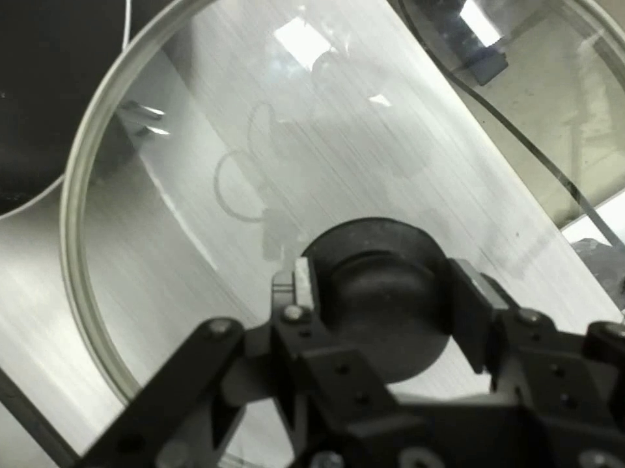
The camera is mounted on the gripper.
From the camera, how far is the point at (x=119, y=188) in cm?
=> 34.8 cm
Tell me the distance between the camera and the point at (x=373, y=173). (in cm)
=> 32.5 cm
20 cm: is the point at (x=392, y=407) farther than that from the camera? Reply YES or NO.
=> NO
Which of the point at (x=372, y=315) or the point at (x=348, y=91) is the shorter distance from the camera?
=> the point at (x=372, y=315)
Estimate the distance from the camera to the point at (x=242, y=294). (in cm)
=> 35.5 cm
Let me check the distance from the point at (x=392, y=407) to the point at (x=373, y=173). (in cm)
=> 24.9 cm
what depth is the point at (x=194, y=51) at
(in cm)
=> 31.8 cm
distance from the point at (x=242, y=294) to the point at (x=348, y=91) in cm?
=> 16.3 cm
